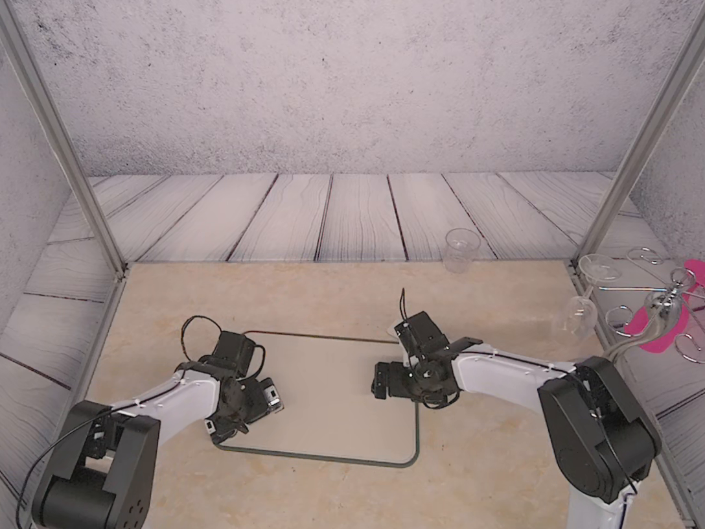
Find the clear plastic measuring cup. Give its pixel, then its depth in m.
(462, 243), 1.221 m
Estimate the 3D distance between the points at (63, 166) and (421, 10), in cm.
77.0
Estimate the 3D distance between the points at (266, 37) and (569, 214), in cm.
79.6
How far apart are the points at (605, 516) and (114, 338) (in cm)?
97.6
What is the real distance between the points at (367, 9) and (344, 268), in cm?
57.9
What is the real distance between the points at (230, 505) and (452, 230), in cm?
78.9
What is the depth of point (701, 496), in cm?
88.8
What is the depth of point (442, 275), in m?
1.220
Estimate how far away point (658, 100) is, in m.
0.945
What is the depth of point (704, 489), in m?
0.882
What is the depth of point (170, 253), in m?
1.263
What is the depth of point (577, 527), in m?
0.600
